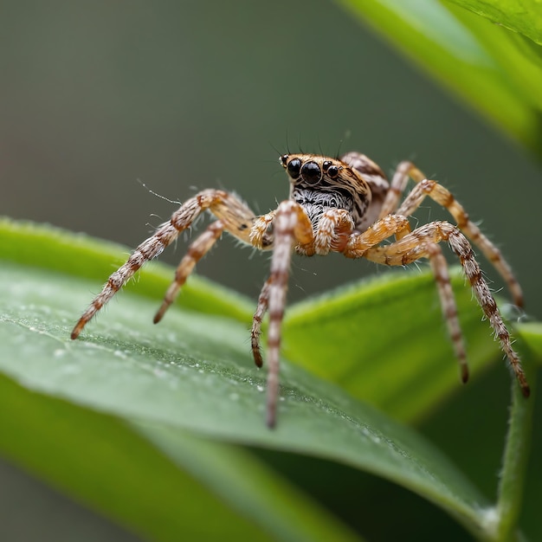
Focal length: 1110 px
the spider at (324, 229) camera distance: 3.7 cm
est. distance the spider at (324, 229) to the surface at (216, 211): 0.4 cm
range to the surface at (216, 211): 3.8 cm
